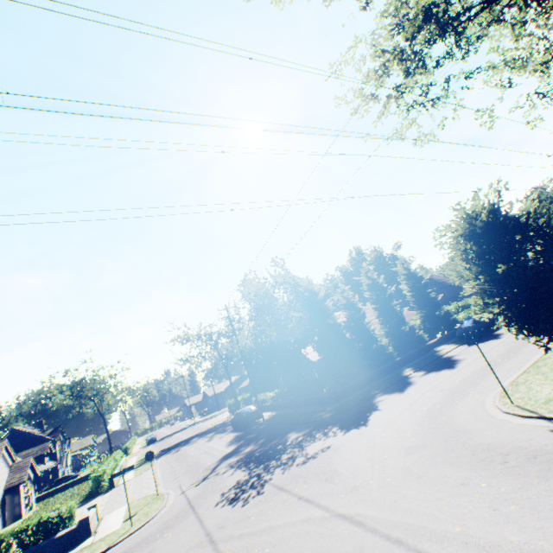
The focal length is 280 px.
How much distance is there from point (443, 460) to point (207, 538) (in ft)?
24.5

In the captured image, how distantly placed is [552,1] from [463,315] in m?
28.6

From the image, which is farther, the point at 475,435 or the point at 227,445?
the point at 227,445

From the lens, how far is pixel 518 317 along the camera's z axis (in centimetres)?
741

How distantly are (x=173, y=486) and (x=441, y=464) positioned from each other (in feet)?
51.1

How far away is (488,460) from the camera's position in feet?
22.3

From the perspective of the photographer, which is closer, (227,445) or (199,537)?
(199,537)

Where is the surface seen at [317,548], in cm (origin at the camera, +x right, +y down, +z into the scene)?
(92, 607, 618)

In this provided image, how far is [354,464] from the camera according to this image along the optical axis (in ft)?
31.3

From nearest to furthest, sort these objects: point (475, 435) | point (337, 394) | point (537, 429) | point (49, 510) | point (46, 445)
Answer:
point (537, 429) → point (475, 435) → point (337, 394) → point (49, 510) → point (46, 445)

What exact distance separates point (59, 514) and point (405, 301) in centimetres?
6188

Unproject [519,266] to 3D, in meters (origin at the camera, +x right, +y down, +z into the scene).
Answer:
(6.71, -0.27, 7.63)

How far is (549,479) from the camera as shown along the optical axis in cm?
545

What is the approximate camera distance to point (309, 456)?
39.7ft

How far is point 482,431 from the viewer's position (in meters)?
8.26

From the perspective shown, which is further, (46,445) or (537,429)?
(46,445)

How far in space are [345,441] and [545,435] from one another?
719 cm

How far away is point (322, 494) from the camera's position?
841 cm

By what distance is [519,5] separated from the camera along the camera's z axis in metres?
12.5

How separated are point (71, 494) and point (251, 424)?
2186cm

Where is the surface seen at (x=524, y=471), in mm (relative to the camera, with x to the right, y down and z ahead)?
(5344, 4206, 5969)

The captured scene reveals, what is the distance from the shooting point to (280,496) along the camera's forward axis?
945 cm

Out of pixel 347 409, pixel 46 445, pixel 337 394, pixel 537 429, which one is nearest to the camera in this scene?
pixel 537 429
